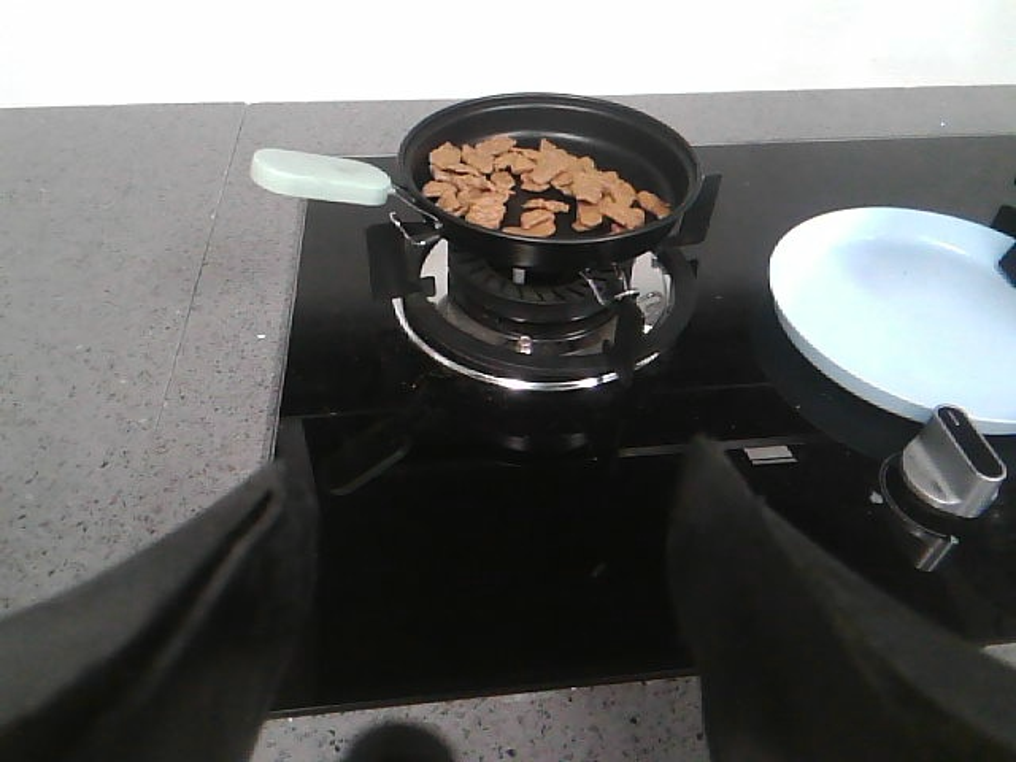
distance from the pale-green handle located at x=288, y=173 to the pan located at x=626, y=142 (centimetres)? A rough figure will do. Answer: 21
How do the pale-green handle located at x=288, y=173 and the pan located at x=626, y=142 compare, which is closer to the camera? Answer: pale-green handle
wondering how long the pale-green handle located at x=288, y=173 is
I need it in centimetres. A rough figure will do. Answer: 6
